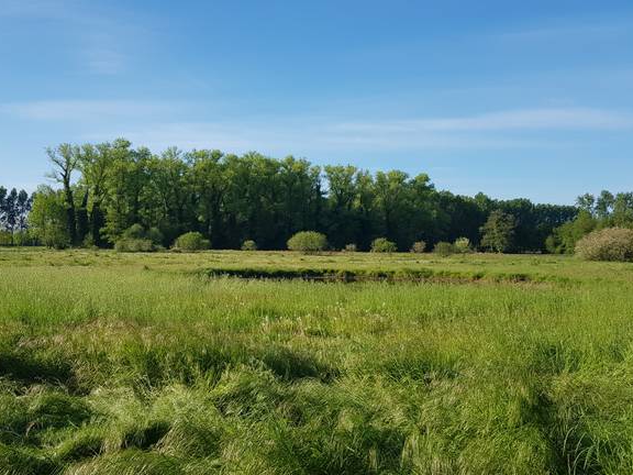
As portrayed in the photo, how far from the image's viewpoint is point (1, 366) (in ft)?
24.0

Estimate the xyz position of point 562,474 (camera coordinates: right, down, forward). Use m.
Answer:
(2.00, 1.93, 4.85)

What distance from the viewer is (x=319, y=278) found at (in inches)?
1238

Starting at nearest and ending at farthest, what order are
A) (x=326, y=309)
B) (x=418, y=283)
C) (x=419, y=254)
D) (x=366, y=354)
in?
1. (x=366, y=354)
2. (x=326, y=309)
3. (x=418, y=283)
4. (x=419, y=254)

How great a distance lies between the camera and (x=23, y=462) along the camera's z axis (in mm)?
4543

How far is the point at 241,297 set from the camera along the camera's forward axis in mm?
15546

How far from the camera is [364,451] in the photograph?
4990mm

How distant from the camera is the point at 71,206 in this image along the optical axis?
74.2 metres

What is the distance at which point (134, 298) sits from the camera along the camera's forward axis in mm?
14046

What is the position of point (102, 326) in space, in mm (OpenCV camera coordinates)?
(-3624, 1500, 9755)

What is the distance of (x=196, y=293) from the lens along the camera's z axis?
15.9 metres

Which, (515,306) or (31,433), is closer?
(31,433)

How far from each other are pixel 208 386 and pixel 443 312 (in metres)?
8.28

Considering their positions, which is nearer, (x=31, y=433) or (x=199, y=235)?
(x=31, y=433)

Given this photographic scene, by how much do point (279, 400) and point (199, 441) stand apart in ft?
4.16

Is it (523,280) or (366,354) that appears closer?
(366,354)

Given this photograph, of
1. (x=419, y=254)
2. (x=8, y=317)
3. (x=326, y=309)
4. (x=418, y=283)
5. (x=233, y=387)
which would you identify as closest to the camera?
(x=233, y=387)

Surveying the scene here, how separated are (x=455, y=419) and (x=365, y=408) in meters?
0.89

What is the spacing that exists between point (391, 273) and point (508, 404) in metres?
27.5

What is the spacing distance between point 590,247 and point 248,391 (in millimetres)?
52764

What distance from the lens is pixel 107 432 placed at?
5.14 metres

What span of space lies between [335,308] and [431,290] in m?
5.56

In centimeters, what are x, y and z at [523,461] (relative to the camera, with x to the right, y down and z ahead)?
(167, 180, 478)
